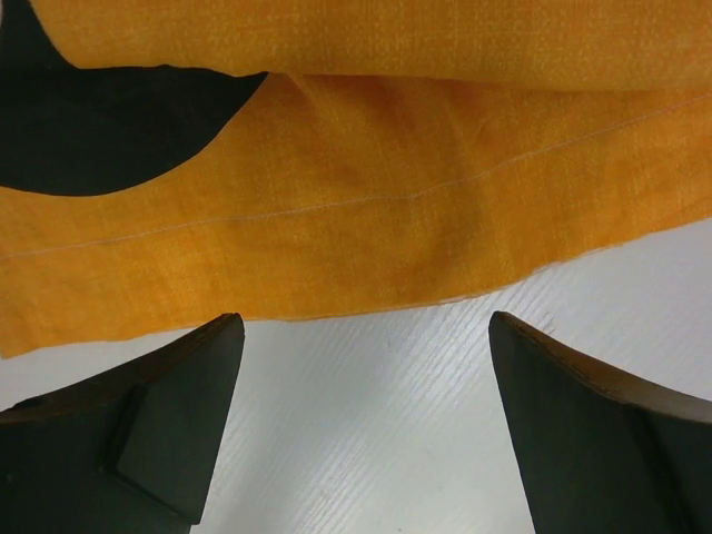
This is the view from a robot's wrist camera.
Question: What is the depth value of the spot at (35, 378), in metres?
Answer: 0.209 metres

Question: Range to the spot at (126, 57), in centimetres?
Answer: 12.1 centimetres

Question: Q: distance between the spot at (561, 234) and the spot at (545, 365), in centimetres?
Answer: 8.8 centimetres

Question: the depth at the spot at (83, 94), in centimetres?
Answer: 15.2 centimetres

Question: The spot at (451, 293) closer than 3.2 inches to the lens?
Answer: no

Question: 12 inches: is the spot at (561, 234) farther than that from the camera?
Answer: no

